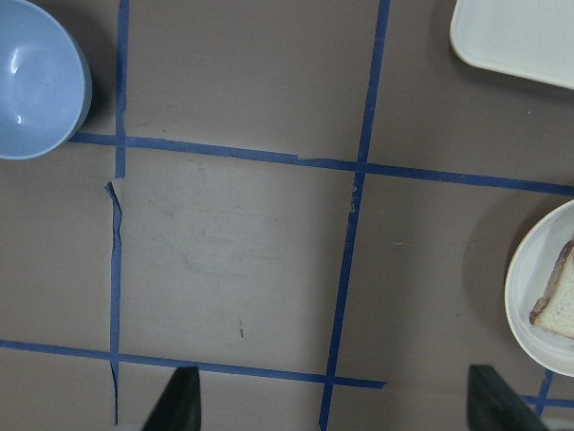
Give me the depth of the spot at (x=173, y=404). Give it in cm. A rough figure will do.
12 centimeters
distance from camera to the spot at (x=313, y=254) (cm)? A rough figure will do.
46 centimeters
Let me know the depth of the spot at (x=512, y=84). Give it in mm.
419 millimeters
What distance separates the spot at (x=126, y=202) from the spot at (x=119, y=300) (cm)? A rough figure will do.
11 centimeters
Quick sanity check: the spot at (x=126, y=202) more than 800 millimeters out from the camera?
nope
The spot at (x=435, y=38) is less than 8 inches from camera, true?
nope
